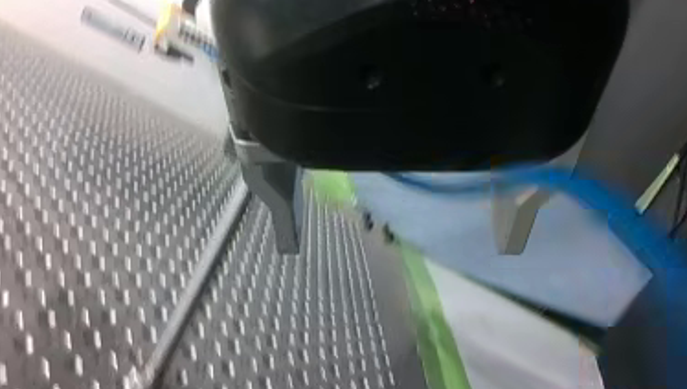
**Question:** What's the z-distance of point (x=417, y=21) from the camera? Give it in millimeters.
**Answer:** 73 millimetres

**Question:** Which is the more distant of point (x=390, y=276) and point (x=634, y=144)?
**Answer:** point (x=634, y=144)

**Question:** Estimate the extra distance from the camera to point (x=678, y=2) compared with point (x=61, y=349). Give it in millimeters.
**Answer:** 913 millimetres

**Question:** Point (x=570, y=244) and point (x=116, y=272): which of them is farther from the lens?
**Answer:** point (x=570, y=244)

**Question:** Tell me the distance between point (x=390, y=276) and point (x=417, y=21). Give it in millimeters.
**Answer:** 472 millimetres

